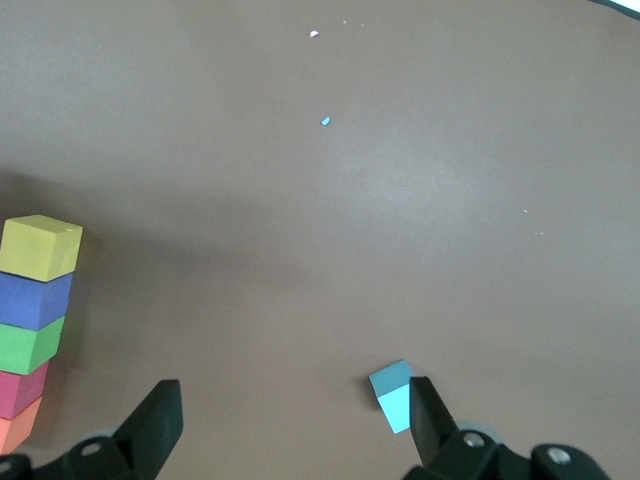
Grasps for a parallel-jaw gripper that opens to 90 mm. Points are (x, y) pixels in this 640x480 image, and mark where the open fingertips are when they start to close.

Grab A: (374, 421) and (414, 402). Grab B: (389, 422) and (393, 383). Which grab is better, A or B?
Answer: A

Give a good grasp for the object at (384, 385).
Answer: [[374, 406], [407, 391]]

